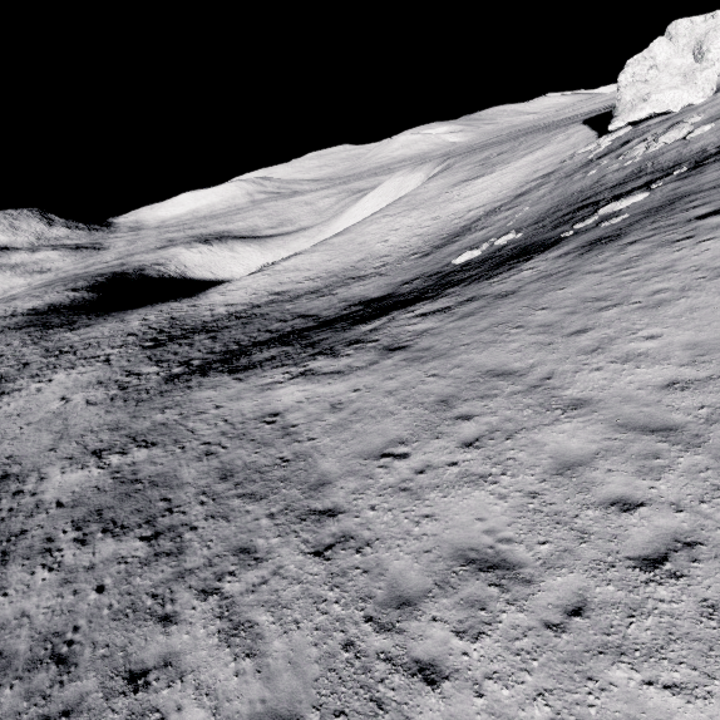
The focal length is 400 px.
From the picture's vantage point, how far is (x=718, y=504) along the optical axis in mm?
6465

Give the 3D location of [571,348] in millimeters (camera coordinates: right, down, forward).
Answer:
(5768, -346, 11211)

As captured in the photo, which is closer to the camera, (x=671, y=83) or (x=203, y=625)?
(x=203, y=625)

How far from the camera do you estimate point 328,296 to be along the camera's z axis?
36.7 m

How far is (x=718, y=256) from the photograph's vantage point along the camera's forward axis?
11.6m

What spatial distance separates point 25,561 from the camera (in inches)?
488

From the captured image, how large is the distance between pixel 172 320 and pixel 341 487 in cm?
4061

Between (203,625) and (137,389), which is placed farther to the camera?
(137,389)

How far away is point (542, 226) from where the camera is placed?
2454 cm

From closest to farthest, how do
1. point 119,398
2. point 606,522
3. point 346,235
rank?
point 606,522 < point 119,398 < point 346,235

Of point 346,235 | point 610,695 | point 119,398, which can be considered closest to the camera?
point 610,695

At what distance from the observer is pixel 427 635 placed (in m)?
6.57

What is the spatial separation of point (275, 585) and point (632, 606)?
248 inches

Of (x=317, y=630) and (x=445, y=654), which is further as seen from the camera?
(x=317, y=630)

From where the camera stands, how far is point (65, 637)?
919 cm

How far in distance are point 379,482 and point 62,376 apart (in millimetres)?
36040

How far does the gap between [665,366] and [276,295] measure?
39093mm

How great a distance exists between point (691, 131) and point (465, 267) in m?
17.4

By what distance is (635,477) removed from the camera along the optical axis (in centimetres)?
738

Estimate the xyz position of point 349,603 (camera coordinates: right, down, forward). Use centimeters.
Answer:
(-21, 448, 751)

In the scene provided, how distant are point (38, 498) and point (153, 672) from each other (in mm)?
12252

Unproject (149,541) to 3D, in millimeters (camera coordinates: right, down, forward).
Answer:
(-5982, 5127, 11321)

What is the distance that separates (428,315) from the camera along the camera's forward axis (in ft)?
61.1
